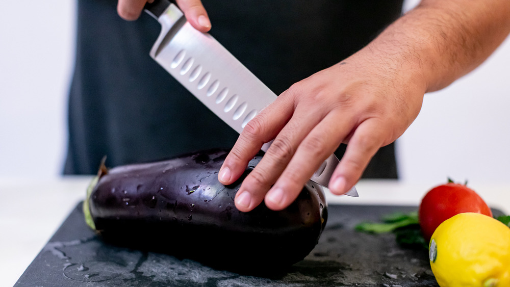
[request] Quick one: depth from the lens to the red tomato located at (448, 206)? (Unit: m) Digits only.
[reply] 0.520
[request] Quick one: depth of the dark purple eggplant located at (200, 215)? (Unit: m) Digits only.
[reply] 0.489
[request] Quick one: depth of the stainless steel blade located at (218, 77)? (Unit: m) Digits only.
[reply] 0.534
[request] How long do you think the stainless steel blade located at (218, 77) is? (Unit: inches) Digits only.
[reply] 8.5
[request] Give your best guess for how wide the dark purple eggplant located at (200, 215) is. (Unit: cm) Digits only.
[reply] 8.3
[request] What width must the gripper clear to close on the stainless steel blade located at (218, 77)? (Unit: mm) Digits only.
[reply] 45
